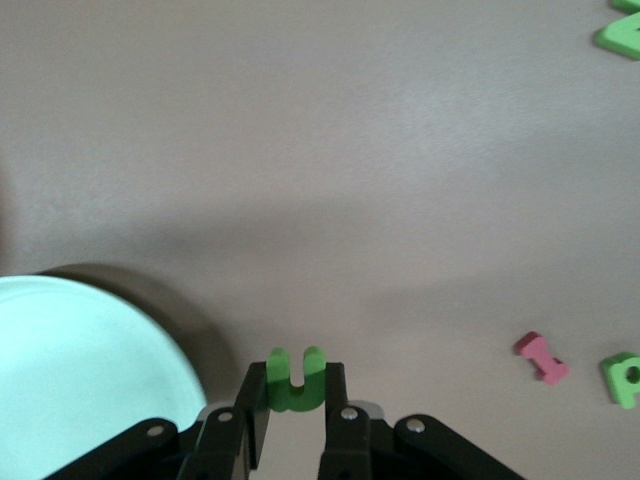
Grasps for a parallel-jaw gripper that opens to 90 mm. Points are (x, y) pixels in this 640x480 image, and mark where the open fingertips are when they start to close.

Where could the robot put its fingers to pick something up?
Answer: [[515, 375], [563, 335]]

